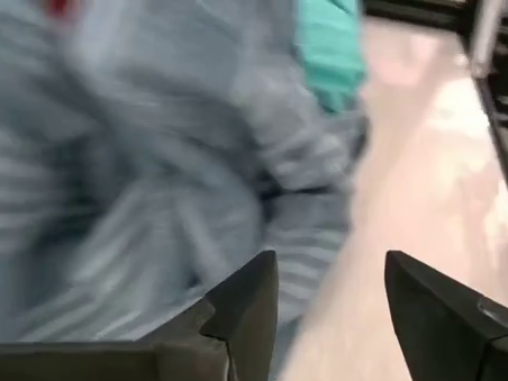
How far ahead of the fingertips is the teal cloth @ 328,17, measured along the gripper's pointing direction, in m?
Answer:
Still 0.338 m.
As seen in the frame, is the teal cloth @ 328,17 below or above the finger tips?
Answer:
In the frame, the teal cloth @ 328,17 is above the finger tips.
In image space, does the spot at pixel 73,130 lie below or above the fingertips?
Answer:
In the photo, the spot at pixel 73,130 is above the fingertips.
